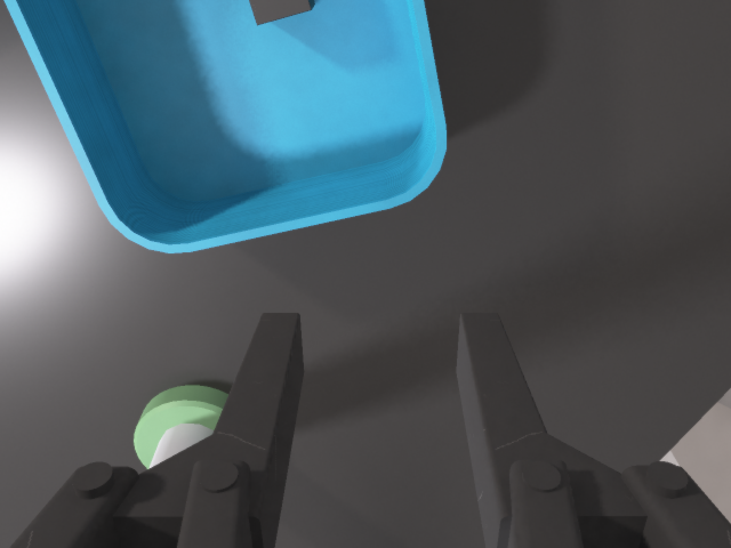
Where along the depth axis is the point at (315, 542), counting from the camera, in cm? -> It's roughly 58.6 centimetres from the lens.
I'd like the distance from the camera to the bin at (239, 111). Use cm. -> I'd say 40.1 centimetres.
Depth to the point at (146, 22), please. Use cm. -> Depth: 37.6 centimetres.
